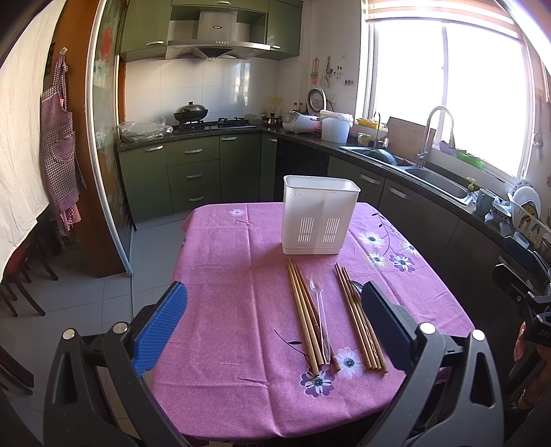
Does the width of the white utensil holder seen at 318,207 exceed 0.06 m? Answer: yes
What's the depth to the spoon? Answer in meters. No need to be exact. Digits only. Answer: 0.38
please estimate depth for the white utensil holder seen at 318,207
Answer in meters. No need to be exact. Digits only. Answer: 0.39
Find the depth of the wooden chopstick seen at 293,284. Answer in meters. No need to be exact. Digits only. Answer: 0.37
